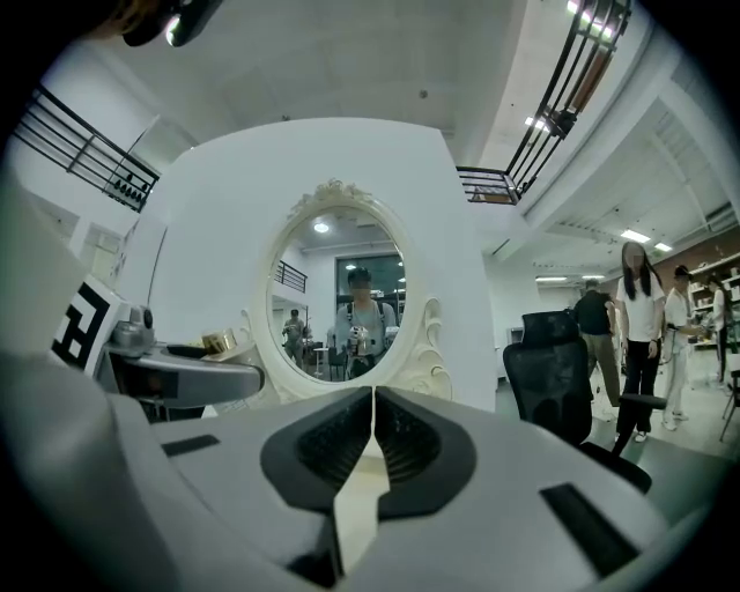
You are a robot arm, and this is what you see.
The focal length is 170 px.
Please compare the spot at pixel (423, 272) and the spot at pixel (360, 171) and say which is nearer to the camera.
The spot at pixel (423, 272).
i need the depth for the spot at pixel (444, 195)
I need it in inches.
20.9 inches.
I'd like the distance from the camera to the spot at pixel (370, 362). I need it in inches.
17.8 inches.
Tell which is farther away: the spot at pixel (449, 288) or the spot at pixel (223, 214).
The spot at pixel (223, 214).
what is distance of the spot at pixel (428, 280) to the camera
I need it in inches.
18.2 inches.
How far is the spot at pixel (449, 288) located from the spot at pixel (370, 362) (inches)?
11.6 inches.
